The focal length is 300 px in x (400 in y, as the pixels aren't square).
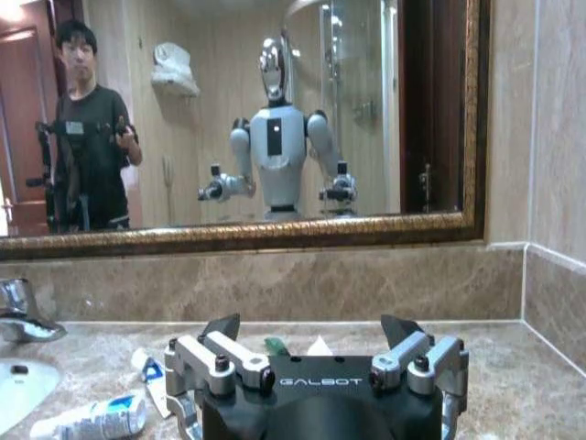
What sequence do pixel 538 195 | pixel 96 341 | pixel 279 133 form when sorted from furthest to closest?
pixel 279 133
pixel 96 341
pixel 538 195

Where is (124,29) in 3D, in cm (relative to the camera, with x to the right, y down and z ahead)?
(-129.4, -111.5, 222.5)

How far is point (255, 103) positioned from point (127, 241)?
88.11 inches

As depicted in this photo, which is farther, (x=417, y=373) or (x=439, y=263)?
(x=439, y=263)

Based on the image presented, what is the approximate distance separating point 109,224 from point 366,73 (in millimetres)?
2360

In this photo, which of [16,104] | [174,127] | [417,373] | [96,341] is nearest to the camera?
[417,373]

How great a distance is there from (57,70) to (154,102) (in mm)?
653

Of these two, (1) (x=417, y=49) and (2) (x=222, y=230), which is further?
(1) (x=417, y=49)

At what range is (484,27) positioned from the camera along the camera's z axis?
54.1 cm

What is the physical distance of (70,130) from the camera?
5.035 ft

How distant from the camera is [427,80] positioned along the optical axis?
1562mm

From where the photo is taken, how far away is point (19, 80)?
2143mm

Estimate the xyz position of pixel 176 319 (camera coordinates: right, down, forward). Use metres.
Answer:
(-0.295, 0.170, 0.732)

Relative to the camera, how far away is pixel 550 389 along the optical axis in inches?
17.45

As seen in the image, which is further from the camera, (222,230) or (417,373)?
(222,230)

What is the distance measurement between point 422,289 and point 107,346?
0.696m

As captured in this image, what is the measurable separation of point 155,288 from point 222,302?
177mm

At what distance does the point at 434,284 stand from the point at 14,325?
94.6 cm

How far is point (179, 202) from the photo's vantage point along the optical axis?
9.188 ft

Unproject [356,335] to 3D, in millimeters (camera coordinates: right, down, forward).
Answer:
(126, 169, 617)

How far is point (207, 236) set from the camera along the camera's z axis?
0.695 metres

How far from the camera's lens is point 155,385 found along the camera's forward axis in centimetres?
50.2

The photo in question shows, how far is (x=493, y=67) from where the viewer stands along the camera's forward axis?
56.3 cm
